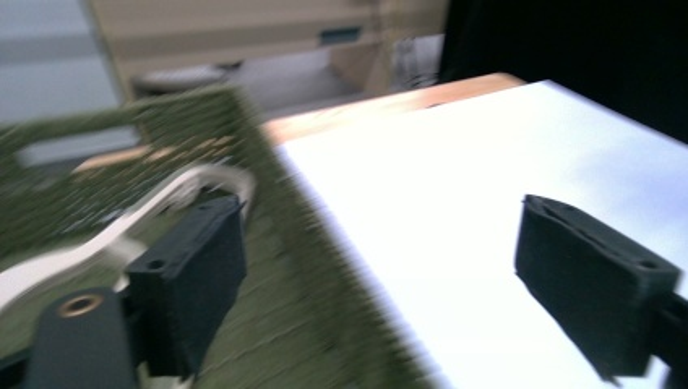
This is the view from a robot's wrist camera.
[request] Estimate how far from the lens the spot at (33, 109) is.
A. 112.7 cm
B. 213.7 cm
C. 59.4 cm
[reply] A
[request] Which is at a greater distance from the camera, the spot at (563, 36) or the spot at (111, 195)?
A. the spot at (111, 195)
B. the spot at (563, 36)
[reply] B
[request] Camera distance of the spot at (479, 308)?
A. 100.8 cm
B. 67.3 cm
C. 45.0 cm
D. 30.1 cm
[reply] D
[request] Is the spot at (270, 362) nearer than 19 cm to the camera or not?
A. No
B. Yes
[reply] A
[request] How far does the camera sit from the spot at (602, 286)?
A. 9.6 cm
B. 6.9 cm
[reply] B
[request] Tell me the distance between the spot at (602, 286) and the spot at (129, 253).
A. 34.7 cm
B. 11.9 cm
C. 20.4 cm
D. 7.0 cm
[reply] A
